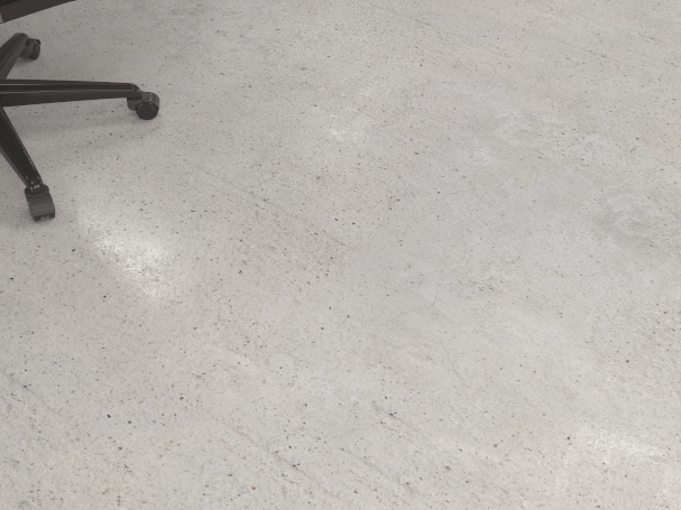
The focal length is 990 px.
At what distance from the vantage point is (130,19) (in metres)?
2.84

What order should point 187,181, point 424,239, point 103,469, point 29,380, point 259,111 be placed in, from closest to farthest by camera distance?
point 103,469 → point 29,380 → point 424,239 → point 187,181 → point 259,111

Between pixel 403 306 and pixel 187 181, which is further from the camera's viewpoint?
pixel 187 181

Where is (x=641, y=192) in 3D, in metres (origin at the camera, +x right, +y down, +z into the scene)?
(0.68, -0.14, 2.26)

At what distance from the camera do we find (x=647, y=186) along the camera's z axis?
228 cm

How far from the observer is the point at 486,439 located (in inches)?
66.0

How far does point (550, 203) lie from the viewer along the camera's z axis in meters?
2.22

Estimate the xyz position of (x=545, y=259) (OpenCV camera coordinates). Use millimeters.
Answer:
(425, 10, 2061)

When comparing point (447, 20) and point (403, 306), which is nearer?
point (403, 306)

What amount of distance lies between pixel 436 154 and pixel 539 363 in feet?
2.30

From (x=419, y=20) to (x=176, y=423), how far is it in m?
1.64

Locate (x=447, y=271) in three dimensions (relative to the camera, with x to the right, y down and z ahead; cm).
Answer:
(22, 3, 202)

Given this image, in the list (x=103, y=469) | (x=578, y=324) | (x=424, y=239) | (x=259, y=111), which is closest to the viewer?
(x=103, y=469)

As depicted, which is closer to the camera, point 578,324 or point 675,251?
point 578,324

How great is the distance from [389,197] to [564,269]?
0.42m

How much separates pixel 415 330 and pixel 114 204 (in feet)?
2.40

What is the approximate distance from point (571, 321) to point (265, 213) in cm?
69

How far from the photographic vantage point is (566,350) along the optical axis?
1.85 metres

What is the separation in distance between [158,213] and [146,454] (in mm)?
662

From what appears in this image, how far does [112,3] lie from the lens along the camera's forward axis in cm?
291

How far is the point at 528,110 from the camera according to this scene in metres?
2.53

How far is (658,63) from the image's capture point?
275 centimetres

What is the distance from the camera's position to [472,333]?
74.0 inches
